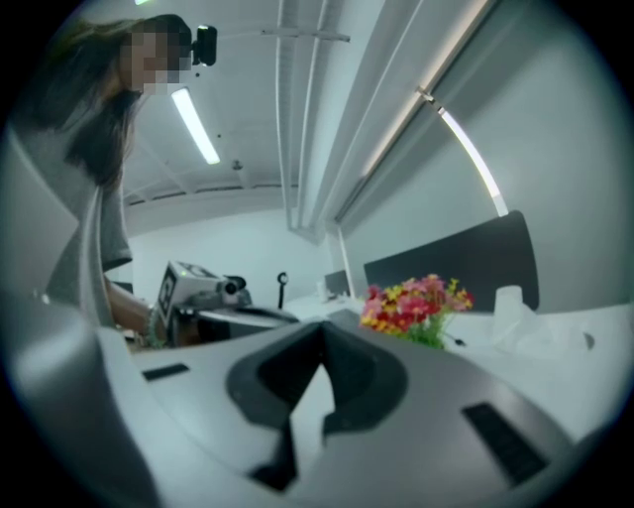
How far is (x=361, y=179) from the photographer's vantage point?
1.290 metres

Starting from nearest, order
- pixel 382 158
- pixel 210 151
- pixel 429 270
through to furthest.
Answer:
pixel 429 270 → pixel 382 158 → pixel 210 151

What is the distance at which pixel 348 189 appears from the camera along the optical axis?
4.709ft

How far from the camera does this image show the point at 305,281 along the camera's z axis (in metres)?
2.688

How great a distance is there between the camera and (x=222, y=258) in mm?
2521

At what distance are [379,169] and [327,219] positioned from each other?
3.634ft

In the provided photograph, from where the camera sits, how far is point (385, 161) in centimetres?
93.2

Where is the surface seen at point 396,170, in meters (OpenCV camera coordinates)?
(0.515, -0.537, 0.856)

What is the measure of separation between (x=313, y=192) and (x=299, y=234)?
4.144ft

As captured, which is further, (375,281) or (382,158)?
(382,158)

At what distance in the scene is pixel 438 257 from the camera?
1.328ft

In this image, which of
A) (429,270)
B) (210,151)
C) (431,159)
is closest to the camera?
(429,270)

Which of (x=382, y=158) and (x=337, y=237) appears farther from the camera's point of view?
(x=337, y=237)

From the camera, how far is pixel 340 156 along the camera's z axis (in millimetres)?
1189

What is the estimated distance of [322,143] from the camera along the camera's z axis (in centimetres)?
117.8

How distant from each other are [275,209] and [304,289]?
1.733m

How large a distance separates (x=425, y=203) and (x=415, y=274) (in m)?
0.460

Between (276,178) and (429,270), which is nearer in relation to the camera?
(429,270)

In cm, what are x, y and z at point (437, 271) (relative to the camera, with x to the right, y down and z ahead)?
(38.8, 6.6, 41.4)

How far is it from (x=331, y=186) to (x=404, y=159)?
0.916m

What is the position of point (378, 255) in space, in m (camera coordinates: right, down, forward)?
(0.515, 0.037, 1.235)

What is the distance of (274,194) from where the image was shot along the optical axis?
10.324 feet

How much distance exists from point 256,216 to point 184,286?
3.095 meters
